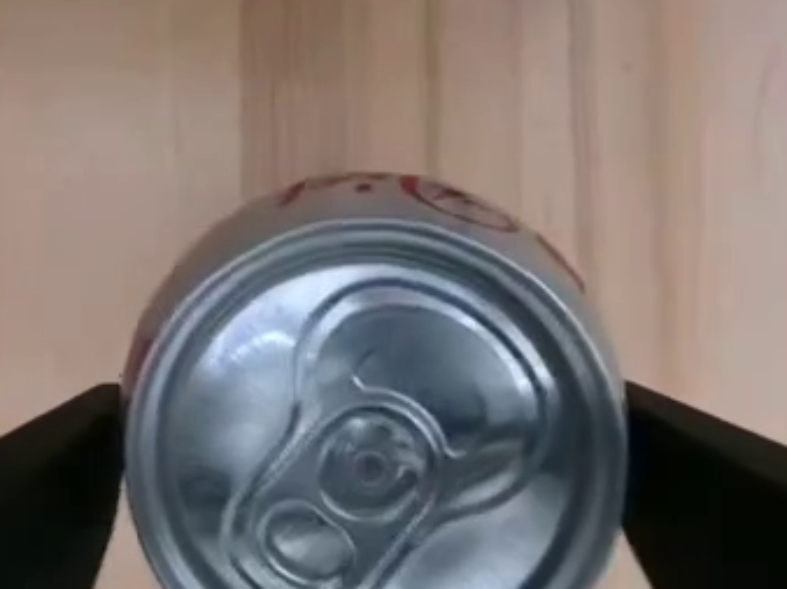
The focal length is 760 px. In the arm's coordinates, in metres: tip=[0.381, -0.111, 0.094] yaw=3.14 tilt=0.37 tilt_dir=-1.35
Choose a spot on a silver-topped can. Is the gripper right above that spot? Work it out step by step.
Silver-topped can: at (371, 473)
Going straight down, the gripper lands at: (369, 407)
Gap right in the picture ≈ 0.000 m
Gap up in the picture ≈ -0.005 m
Picture right, in the arm's axes = (cos(yaw), sin(yaw)) = (cos(3.14), sin(3.14)) = (-1.000, 0.002)
Picture up, in the arm's axes = (-sin(yaw), cos(yaw)) = (-0.002, -1.000)
Move = gap right · picture right + gap up · picture up = 0.000 · (-1.000, 0.002) + (-0.005) · (-0.002, -1.000) = (0.000, 0.005) m
Goal = tip + move = (0.381, -0.111) + (0.000, 0.005) = (0.381, -0.106) m
Distance to move = √(0.000² + 0.005²) = 0.005 m
Lined up (within 0.02 m)? 0.005 < 0.02, so yes
